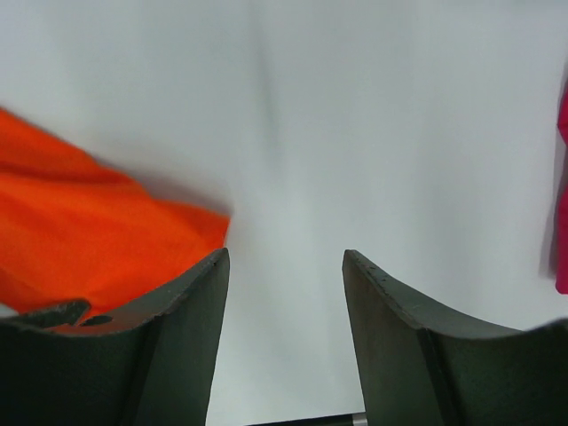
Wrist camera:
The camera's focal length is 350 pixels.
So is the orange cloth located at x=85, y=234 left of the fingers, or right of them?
left
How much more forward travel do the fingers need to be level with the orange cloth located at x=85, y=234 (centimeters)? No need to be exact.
10 centimeters
